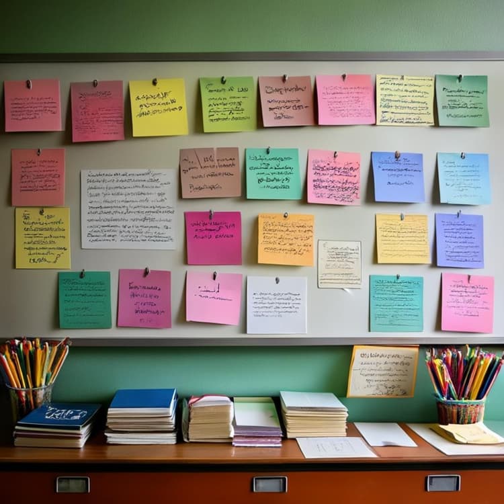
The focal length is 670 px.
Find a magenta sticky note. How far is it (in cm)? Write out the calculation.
Position in the image: (144, 298)
Edge pixels: (144, 269), (146, 326)
Span in the image = √((146 - 144)² + (326 - 269)²) = 57 px
Actual span ≈ 7.9 cm
Depth = focal length · actual span / span in the image = 670 · 7.9 / 57 = 92.9 cm
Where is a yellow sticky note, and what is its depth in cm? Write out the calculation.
Position in the image: (42, 238)
Edge pixels: (42, 208), (44, 269)
Span in the image = √((44 - 42)² + (269 - 208)²) = 61 px
Actual span ≈ 8.2 cm
Depth = focal length · actual span / span in the image = 670 · 8.2 / 61 = 90.1 cm
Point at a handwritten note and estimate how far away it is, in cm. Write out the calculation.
Position in the image: (128, 209)
Edge pixels: (81, 207), (175, 211)
Span in the image = √((175 - 81)² + (211 - 207)²) = 94 px
Actual span ≈ 12.8 cm
Depth = focal length · actual span / span in the image = 670 · 12.8 / 94 = 91.2 cm
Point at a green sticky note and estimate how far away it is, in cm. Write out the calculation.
Position in the image: (228, 104)
Edge pixels: (199, 85), (257, 123)
Span in the image = √((257 - 199)² + (123 - 85)²) = 69 px
Actual span ≈ 9.4 cm
Depth = focal length · actual span / span in the image = 670 · 9.4 / 69 = 91.3 cm
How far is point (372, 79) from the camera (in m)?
0.92
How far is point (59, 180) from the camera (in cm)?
90.7
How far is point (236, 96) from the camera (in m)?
0.91
